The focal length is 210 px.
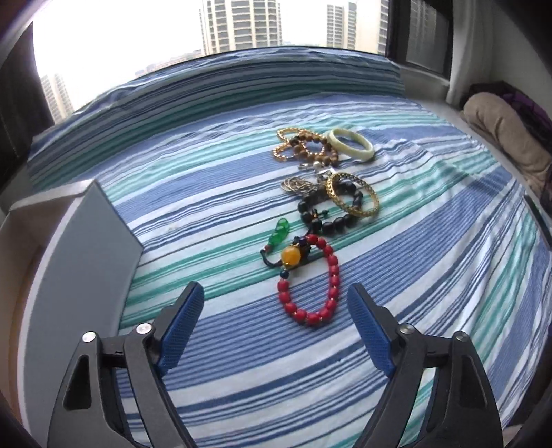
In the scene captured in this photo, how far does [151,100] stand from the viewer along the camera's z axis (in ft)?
1.134

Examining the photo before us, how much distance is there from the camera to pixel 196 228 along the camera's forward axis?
0.218 meters

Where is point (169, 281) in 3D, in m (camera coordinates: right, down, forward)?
(-0.099, 0.050, 0.181)

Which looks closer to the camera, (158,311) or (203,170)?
(158,311)

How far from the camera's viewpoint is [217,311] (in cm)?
16.4

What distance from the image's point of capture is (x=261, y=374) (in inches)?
5.14

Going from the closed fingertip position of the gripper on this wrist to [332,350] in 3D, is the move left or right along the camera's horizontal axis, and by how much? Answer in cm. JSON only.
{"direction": "right", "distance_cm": 4.5}

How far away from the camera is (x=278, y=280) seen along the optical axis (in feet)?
0.590

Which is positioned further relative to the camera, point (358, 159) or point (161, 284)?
point (358, 159)

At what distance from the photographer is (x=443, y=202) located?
22.9 cm

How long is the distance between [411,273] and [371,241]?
54 millimetres

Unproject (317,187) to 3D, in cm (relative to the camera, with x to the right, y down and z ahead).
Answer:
(5.0, -4.6, 23.5)

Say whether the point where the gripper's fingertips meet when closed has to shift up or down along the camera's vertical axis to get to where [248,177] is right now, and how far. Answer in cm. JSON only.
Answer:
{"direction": "up", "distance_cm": 9.9}

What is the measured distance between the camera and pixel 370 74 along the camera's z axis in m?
0.482

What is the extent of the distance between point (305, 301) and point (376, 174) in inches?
7.99

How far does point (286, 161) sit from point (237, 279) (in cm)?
18.1

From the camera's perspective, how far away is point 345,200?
0.772 feet

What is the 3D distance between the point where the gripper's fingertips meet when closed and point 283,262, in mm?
49

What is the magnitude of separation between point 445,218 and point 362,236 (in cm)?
13.8

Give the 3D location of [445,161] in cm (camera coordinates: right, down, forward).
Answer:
(33.2, -13.0, 29.6)

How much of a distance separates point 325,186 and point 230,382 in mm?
217

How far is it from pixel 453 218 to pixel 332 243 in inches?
7.32

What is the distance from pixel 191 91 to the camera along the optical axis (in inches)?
14.74

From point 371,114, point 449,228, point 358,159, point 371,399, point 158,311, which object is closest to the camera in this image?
point 371,399

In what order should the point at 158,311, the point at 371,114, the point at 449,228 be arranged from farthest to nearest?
1. the point at 371,114
2. the point at 449,228
3. the point at 158,311

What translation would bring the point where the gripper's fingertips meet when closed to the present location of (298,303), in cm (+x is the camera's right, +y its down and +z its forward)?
(2.1, 2.7, 3.5)

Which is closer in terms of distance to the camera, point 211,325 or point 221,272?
point 211,325
